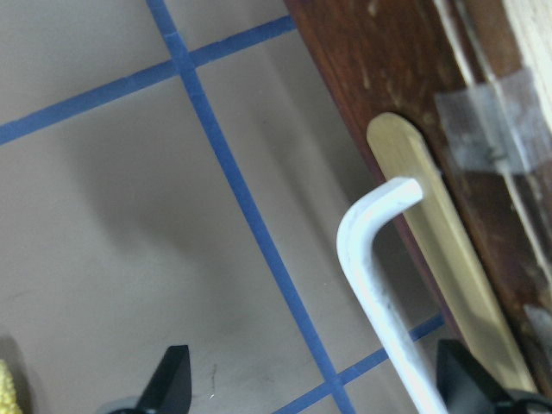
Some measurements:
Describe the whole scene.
A close-up view shows a curved white handle in front of a gold-coloured plate on a dark brown wooden surface with clear tape on it. To the left is a grey tiled surface with blue lines, and a bumpy yellow object is partly visible at the edge. Dark gripper fingers show along the bottom of the picture.
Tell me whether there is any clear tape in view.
Yes, there is.
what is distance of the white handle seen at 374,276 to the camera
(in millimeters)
130 mm
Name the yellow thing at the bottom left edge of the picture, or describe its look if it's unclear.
A bumpy yellow object, partly cut off
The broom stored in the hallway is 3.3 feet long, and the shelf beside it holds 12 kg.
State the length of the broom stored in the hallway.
The broom is 3.3 feet long.
